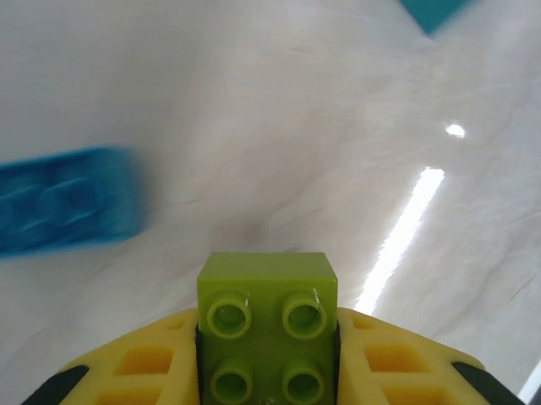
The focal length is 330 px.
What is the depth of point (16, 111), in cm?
12.4
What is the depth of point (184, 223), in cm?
12.6
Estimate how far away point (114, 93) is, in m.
0.122
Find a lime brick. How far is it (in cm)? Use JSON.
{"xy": [268, 295], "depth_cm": 7.6}
